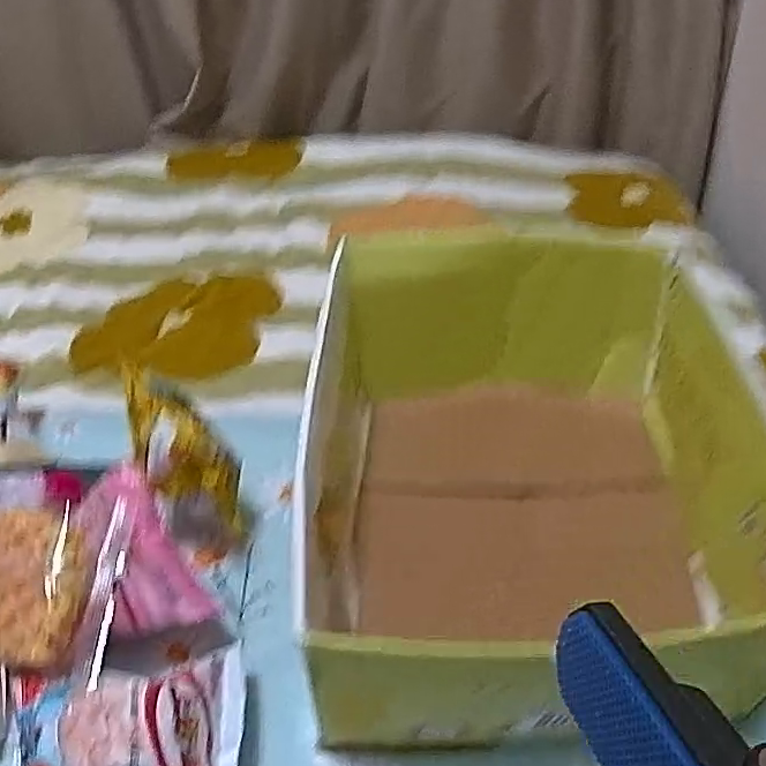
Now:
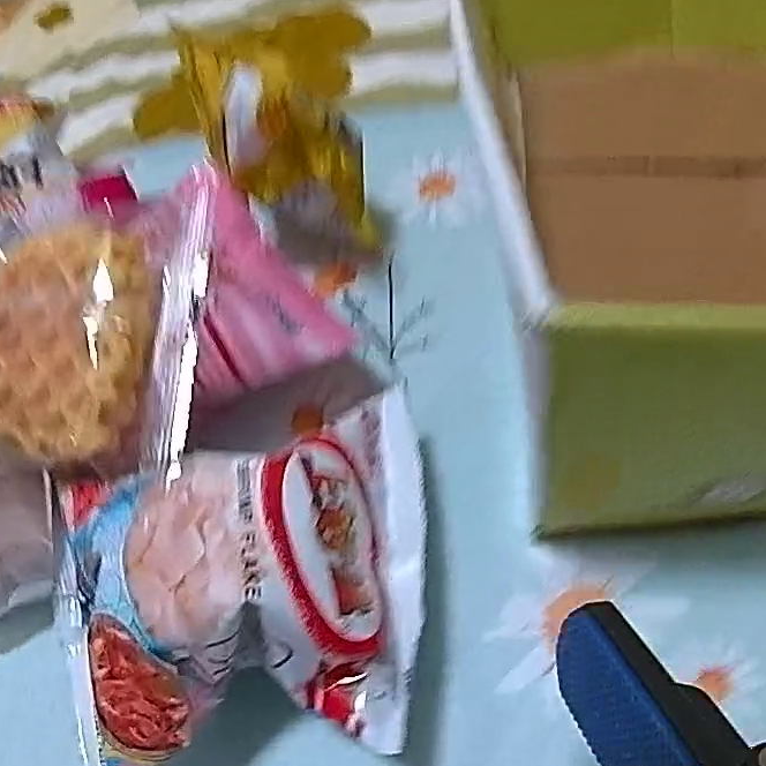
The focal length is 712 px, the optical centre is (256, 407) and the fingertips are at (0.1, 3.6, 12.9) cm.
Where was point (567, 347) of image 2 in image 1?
[317, 655]
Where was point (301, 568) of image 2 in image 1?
[163, 750]
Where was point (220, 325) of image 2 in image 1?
[127, 591]
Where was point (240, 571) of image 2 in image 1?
[128, 746]
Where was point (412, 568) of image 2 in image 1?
[231, 758]
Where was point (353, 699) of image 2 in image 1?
out of view
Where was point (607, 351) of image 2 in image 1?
[342, 658]
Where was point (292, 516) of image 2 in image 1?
[161, 719]
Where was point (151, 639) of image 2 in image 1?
out of view
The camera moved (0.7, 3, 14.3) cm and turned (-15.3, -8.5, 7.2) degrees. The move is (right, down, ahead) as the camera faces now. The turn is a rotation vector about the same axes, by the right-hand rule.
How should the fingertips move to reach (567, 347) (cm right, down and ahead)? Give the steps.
Match in image 1: (317, 655)
Lens distortion: too large to triangulate
Depth by eye ≈ 12.7 cm
Right of the camera ≈ 6.0 cm
Down from the camera ≈ -1.2 cm
Offset = (right, down, depth) - fingertips = (6.0, -1.2, 12.7) - (0.1, 3.6, 12.9) = (5.9, -4.8, -0.2) cm
Would closing now pinch that exact spot? no
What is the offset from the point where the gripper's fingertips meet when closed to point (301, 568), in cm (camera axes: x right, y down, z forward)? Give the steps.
Match in image 1: (163, 750)
Lens distortion: too large to triangulate
Depth by eye ≈ 18.3 cm
Right of the camera = (x - centre x) * depth / focal length = (301 - 256) * 18.3 / 712 = 1.2 cm
Down from the camera = (y - centre y) * depth / focal length = (568 - 407) * 18.3 / 712 = 4.1 cm
Offset = (right, down, depth) - fingertips = (1.2, 4.1, 18.3) - (0.1, 3.6, 12.9) = (1.1, 0.5, 5.4) cm
Would closing now pinch that exact spot? no
